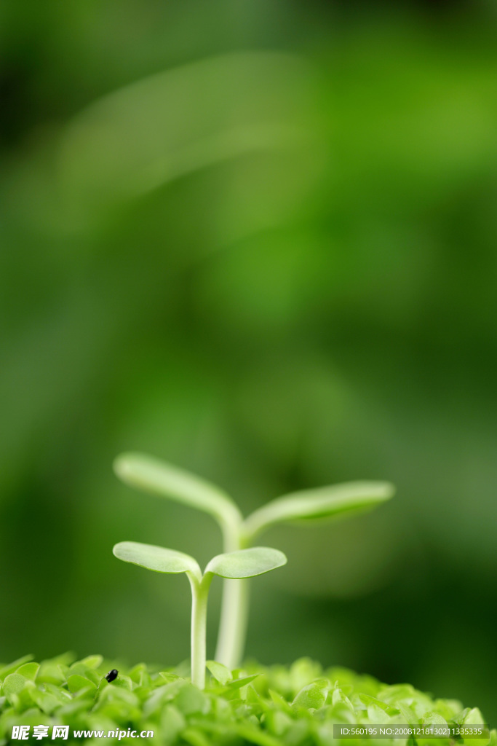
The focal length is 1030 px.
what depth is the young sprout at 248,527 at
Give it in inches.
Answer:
It's roughly 7 in from the lens.
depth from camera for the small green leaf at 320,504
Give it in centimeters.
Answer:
The camera is 17 cm from the small green leaf at 320,504.
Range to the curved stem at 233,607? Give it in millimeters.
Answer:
Roughly 184 mm.
